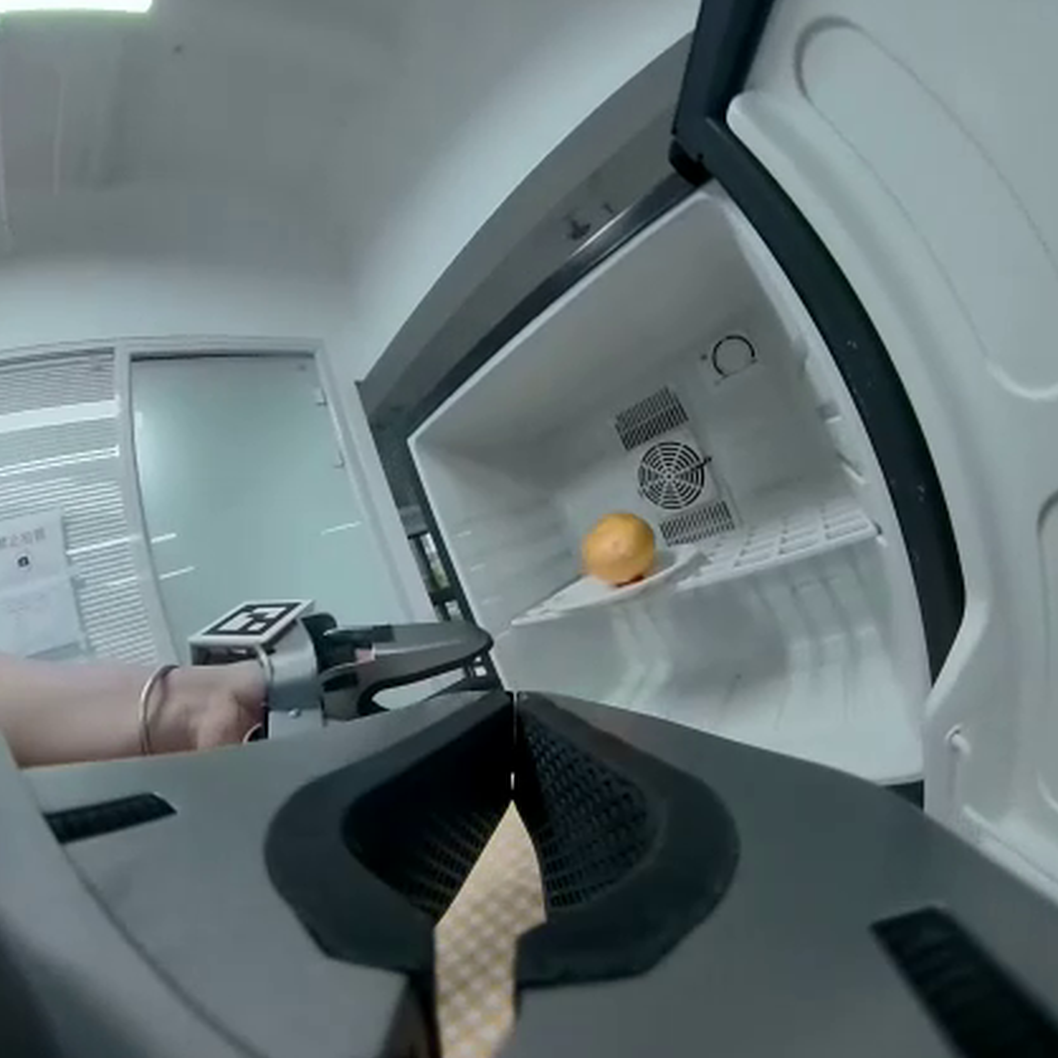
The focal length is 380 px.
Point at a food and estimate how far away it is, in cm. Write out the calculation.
Location: (621, 547)
Edges: (618, 512), (618, 585)
Apparent span = 585 - 512 = 73 px
Real span ~ 6.8 cm
Distance from the camera = focal length * real span / apparent span = 380 * 6.8 / 73 = 35.4 cm
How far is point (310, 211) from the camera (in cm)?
189.3
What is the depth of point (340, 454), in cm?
178.5
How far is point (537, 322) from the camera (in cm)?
29.5
